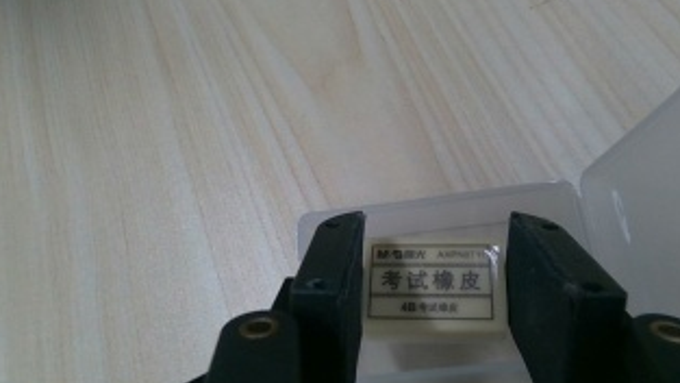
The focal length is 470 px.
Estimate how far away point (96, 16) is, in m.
0.19
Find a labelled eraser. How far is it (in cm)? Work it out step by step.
Position in the image: (435, 292)
Endpoints: (435, 240), (435, 338)
Span in pixels = 338 - 240 = 98 px
True span ~ 2.1 cm
Depth = focal length * true span / span in pixels = 470 * 2.1 / 98 = 10.1 cm
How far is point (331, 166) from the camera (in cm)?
15.1
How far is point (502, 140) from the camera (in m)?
0.15
